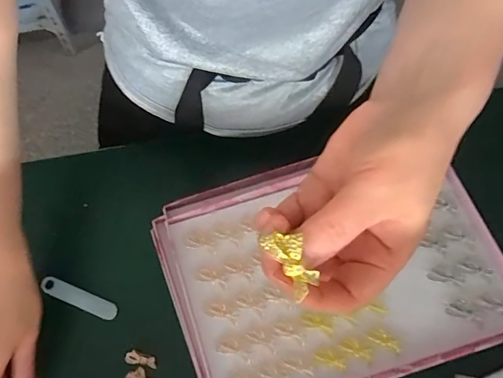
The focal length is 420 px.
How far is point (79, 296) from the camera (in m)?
0.450
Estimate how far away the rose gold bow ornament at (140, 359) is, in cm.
43.0
